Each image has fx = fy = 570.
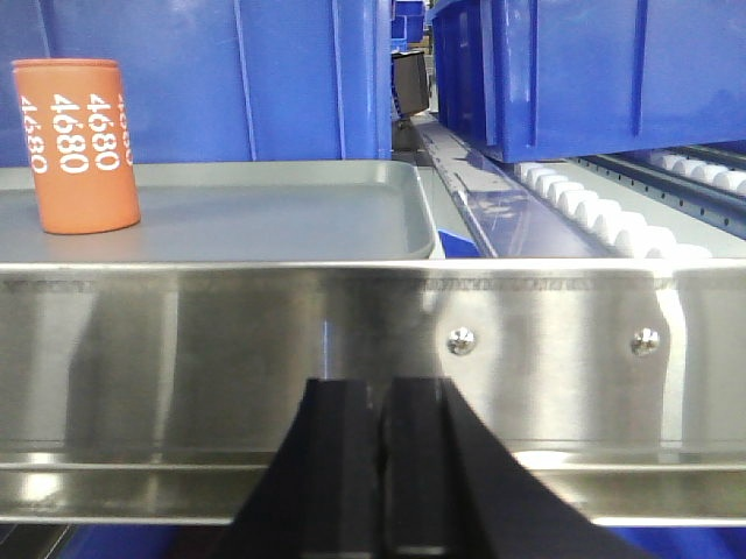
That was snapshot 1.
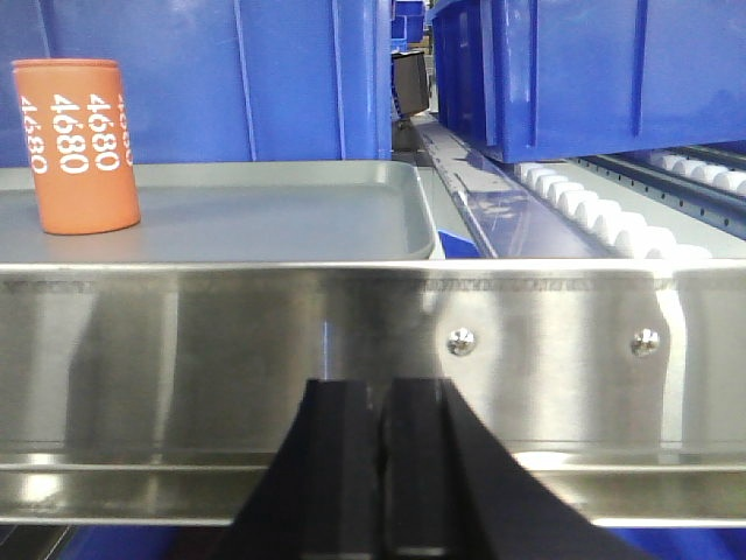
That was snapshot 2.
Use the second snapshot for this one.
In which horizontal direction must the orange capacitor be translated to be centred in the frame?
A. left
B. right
B
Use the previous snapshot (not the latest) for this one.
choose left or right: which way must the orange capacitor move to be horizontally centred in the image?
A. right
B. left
A
